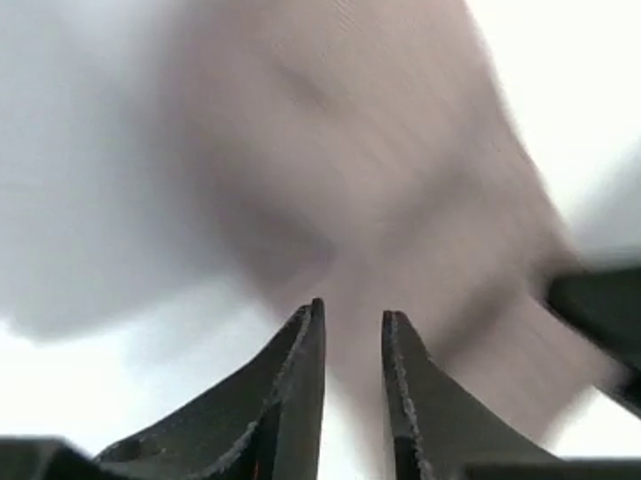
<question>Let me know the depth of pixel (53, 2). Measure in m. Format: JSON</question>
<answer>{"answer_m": 0.125}</answer>
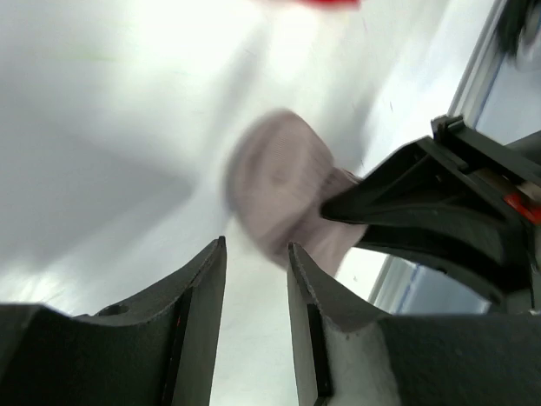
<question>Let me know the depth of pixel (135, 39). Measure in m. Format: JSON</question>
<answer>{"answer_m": 0.147}</answer>
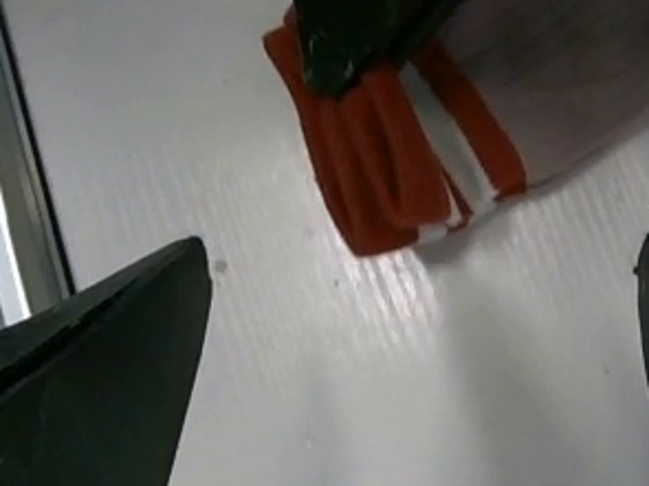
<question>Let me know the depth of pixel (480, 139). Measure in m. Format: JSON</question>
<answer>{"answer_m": 0.216}</answer>
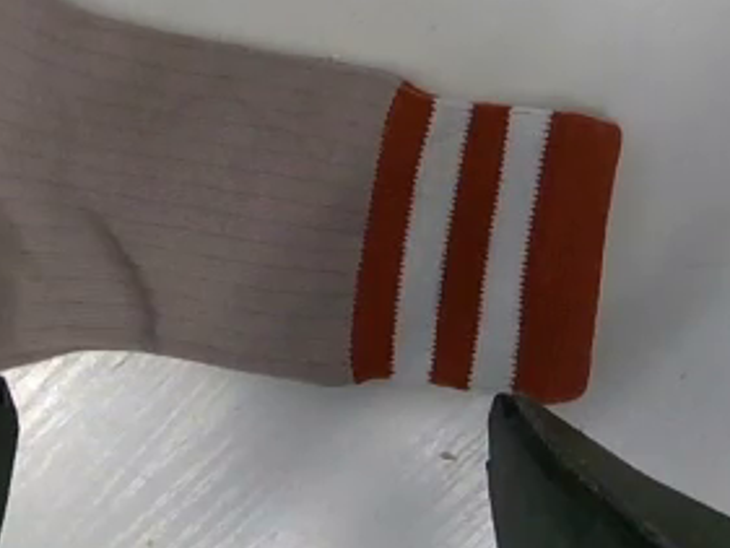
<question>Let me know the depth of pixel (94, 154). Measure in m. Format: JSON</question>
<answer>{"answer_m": 0.248}</answer>
